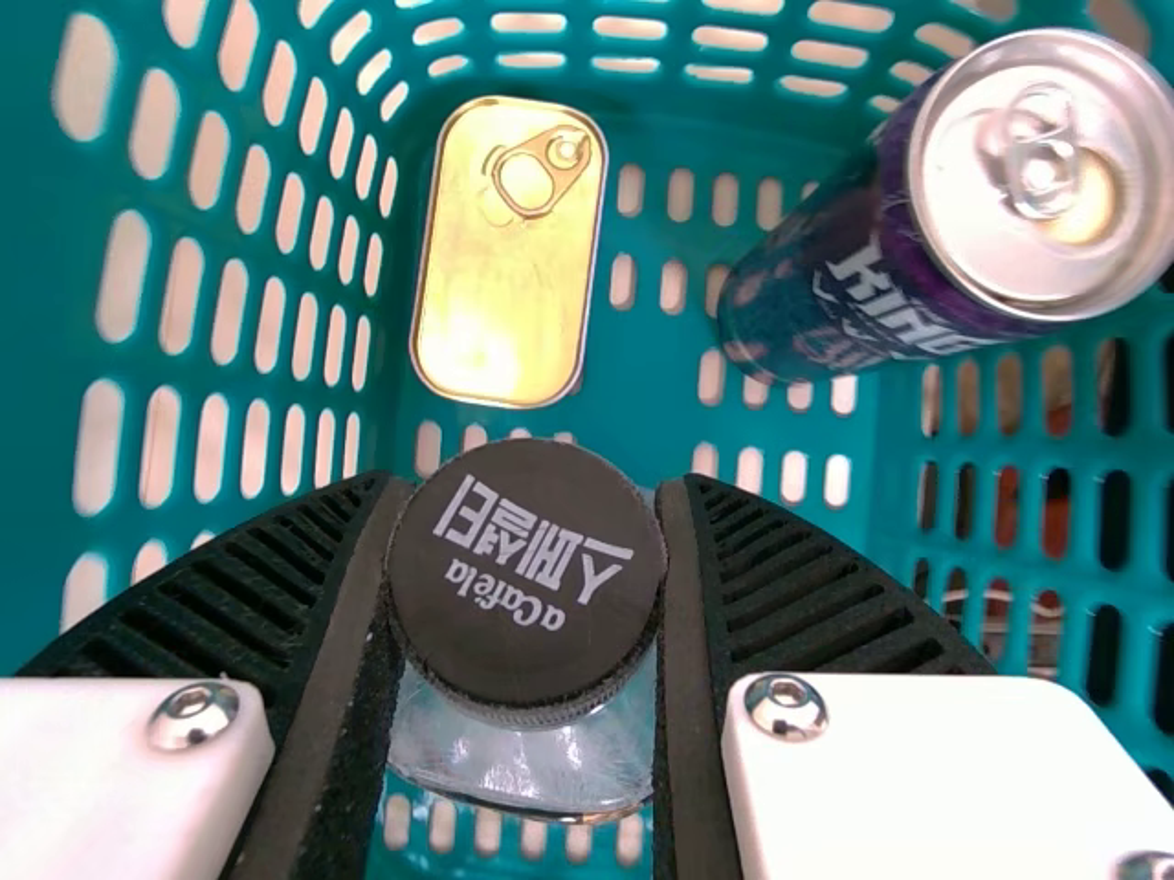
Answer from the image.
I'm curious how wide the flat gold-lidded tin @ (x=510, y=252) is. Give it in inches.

2.2

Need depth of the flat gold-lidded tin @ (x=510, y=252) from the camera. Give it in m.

0.233

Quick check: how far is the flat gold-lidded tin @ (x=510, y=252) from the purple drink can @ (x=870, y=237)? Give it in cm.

12.2

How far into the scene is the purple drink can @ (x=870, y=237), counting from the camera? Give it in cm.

14.6

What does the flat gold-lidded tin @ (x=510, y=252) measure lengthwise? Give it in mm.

102

